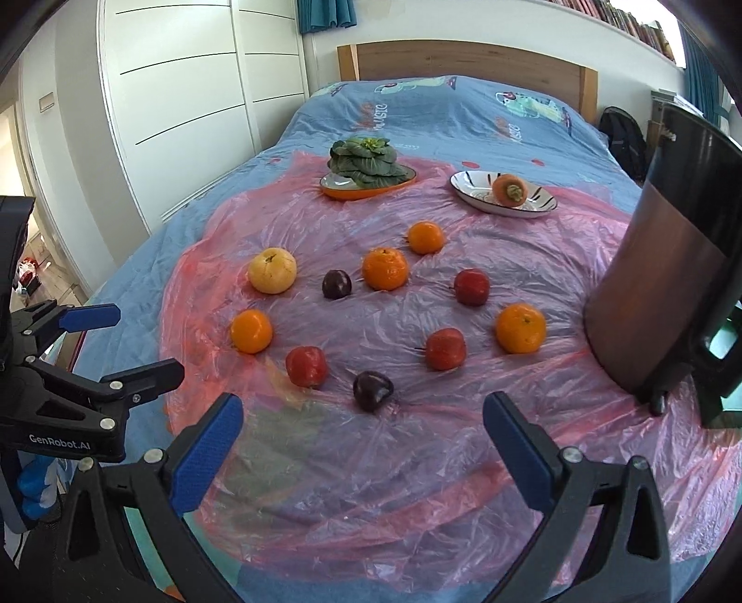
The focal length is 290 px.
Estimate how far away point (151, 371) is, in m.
0.116
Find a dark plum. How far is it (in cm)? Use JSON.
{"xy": [372, 391], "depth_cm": 19.3}
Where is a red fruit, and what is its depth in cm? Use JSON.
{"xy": [305, 366], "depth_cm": 20.6}
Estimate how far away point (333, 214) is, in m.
0.391
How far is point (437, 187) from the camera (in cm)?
42.7
